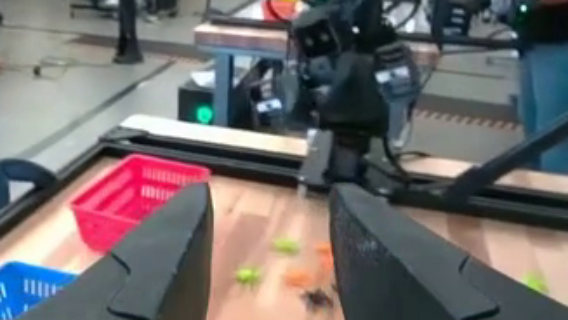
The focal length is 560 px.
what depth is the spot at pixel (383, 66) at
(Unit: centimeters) 58.4 centimetres
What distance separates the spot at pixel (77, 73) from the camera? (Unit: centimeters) 414.0 centimetres
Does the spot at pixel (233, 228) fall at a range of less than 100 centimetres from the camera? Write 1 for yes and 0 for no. 1
